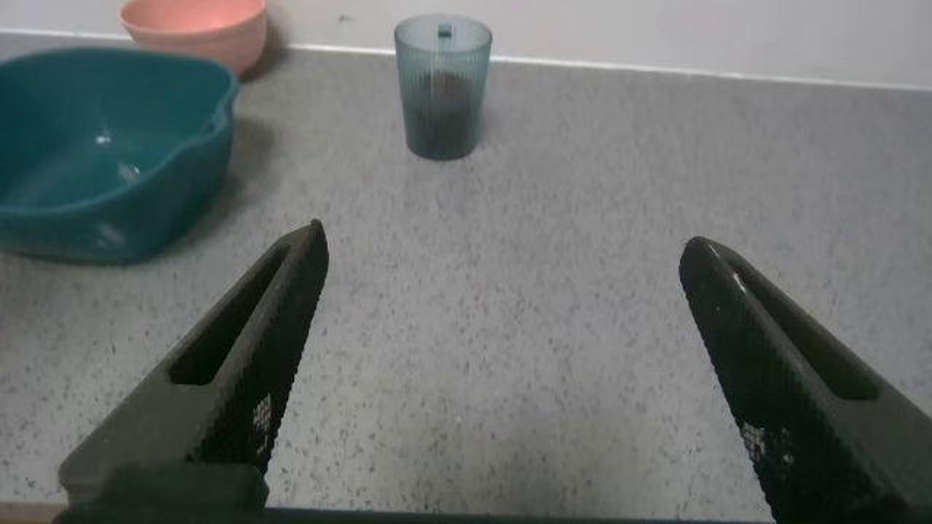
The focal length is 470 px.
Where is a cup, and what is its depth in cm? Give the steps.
Position in the image: (443, 88)
Edges: (399, 86), (485, 86)
Size in pixels = 485 - 399 = 86 px
Physical size ≈ 7.6 cm
Distance from the camera = focal length * physical size / size in pixels = 470 * 7.6 / 86 = 41.5 cm
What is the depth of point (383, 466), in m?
0.25
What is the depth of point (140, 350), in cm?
29.7
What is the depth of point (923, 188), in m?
0.45
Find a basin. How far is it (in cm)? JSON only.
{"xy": [101, 146], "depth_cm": 43.8}
